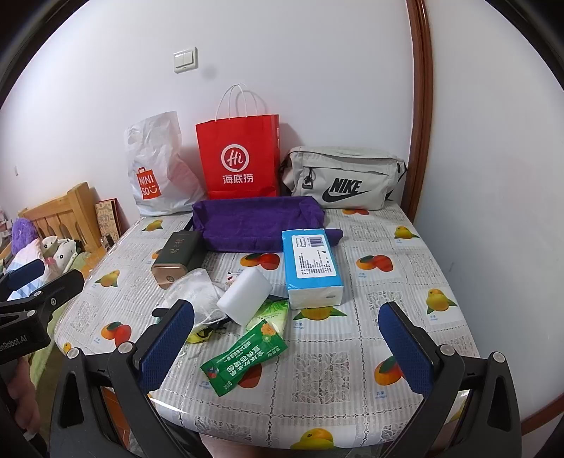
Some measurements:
Check: the spot at pixel column 396, row 73 nearer than 40 cm to camera?
No.
What depth would a depth sensor at the camera report for the spot at pixel column 270, row 192 (centimetres)?
64.1 cm.
Tell which is farther away: the spot at pixel column 174, row 340 or the spot at pixel column 161, row 179.
The spot at pixel column 161, row 179.
Need the farther of the spot at pixel column 391, row 253 and the spot at pixel column 116, row 336 from the camera.
The spot at pixel column 391, row 253.
Can you estimate how far the spot at pixel column 296, row 149 is from the spot at pixel column 396, row 73 (centimetres)?
46.2 cm.
Say the depth of the spot at pixel column 296, row 149. [centimetres]
59.0 cm.
